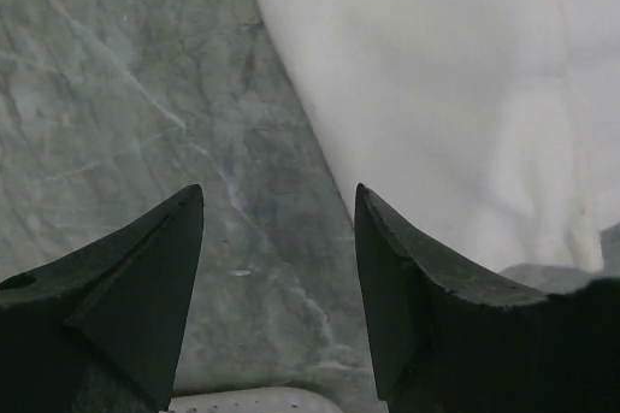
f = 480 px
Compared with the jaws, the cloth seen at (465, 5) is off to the right.
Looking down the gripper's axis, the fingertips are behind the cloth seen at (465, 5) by 7.0 cm.
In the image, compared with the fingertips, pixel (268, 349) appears lower.
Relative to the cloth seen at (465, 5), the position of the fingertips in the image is lower.
